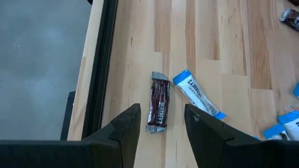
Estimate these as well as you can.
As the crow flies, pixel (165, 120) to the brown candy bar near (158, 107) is 2.2 cm.
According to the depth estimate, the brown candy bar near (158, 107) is 21.9 cm from the camera.
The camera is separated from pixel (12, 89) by 104.2 cm.
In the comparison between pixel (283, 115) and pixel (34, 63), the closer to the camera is pixel (283, 115).
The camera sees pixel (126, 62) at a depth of 24.3 cm.
